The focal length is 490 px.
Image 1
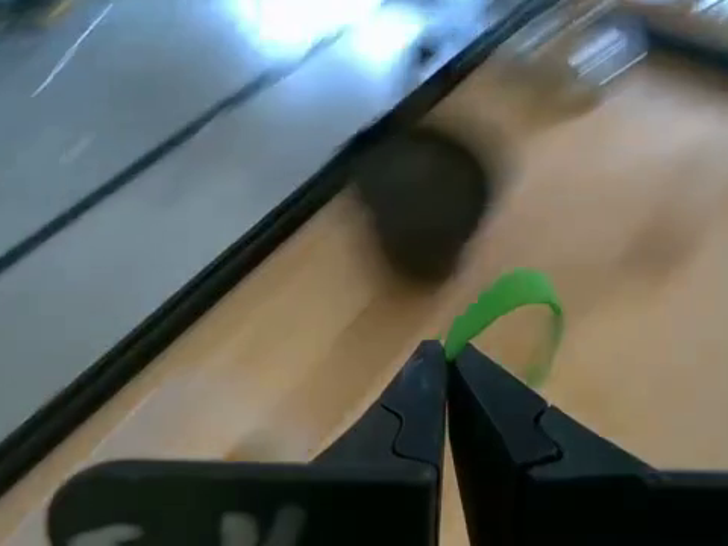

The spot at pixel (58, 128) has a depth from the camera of 6.2 ft.
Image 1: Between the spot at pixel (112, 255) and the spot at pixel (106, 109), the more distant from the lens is the spot at pixel (106, 109).
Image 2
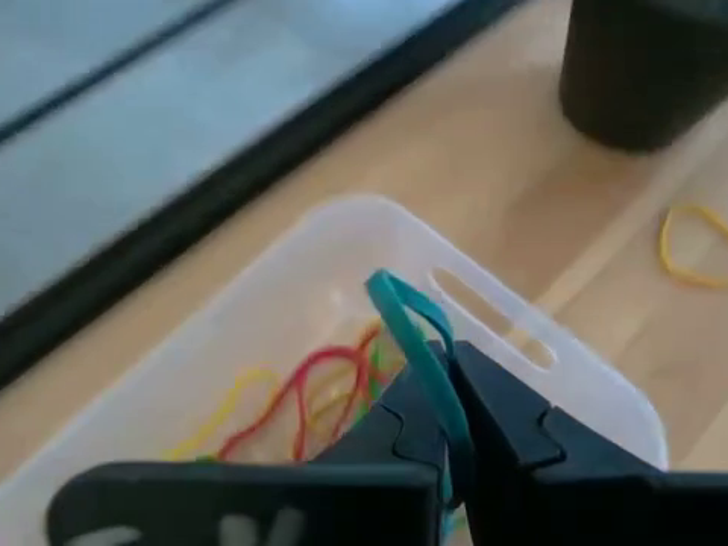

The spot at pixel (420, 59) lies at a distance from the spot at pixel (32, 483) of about 1.0 ft.
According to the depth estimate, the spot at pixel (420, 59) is 1.0 ft from the camera.
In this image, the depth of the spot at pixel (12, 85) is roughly 4.2 ft.
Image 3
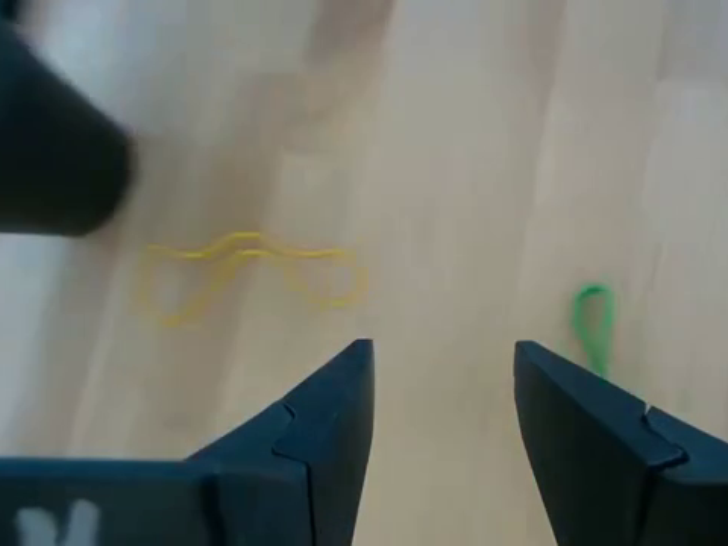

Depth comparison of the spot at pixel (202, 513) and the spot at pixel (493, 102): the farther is the spot at pixel (493, 102).
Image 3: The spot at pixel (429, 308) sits 0.8 ft from the camera.
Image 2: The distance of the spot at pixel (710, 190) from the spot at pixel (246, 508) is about 1.0 ft.
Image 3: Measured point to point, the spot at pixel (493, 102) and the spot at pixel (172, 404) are 0.8 ft apart.
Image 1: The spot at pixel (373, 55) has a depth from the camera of 6.9 ft.
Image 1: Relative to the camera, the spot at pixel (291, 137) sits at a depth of 5.9 ft.
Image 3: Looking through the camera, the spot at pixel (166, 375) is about 0.9 ft away.
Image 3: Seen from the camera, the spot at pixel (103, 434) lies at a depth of 1.0 ft.
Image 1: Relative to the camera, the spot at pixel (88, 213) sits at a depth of 5.4 ft.
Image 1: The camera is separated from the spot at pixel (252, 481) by 0.1 ft.
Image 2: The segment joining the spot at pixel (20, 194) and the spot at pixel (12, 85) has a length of 1.1 ft.
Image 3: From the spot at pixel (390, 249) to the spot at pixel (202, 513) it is 0.7 ft.
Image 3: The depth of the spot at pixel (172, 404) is 0.9 ft.
